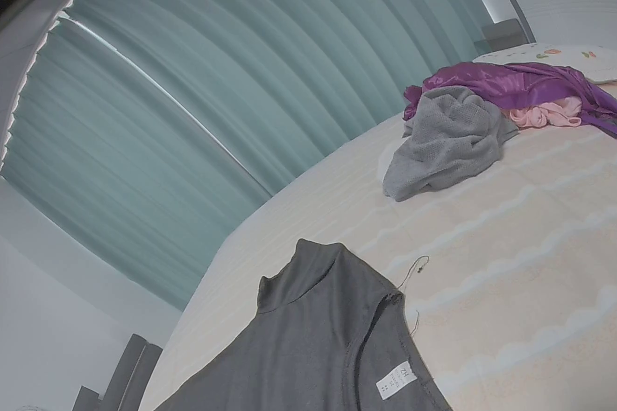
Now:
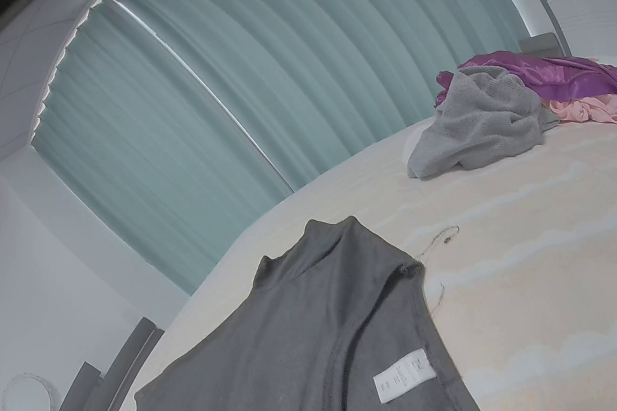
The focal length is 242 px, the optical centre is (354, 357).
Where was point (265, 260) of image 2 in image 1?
[264, 280]
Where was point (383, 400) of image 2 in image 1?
[384, 397]
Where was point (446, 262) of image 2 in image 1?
[420, 291]
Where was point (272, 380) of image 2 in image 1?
[297, 390]
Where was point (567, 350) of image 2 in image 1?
[501, 356]
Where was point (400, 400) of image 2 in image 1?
[395, 396]
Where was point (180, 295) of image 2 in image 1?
[168, 310]
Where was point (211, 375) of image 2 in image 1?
[236, 389]
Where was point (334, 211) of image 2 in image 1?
[320, 227]
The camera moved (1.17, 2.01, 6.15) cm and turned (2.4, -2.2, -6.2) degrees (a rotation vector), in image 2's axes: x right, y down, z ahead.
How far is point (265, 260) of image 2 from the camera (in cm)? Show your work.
Same point in image 1: (264, 280)
Lens distortion: too large to triangulate
Estimated depth ≈ 35.5 cm
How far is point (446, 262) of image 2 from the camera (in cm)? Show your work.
Same point in image 1: (420, 291)
Lens distortion: too large to triangulate
Estimated depth ≈ 15.6 cm
